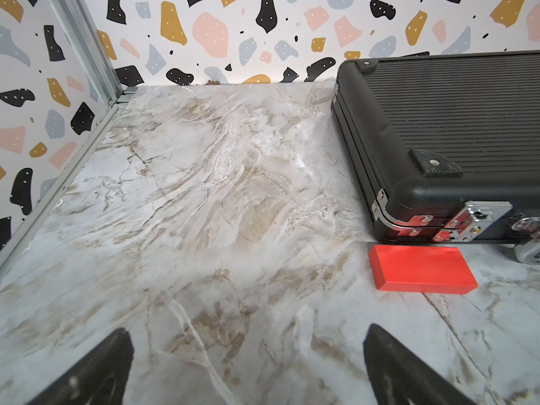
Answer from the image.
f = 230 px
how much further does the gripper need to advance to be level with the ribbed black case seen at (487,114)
14.2 cm
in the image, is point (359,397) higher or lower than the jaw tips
Lower
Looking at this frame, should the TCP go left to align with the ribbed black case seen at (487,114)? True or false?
False
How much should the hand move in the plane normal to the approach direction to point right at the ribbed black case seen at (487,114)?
19.9 cm right, 6.4 cm up
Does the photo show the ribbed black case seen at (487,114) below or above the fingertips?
Above
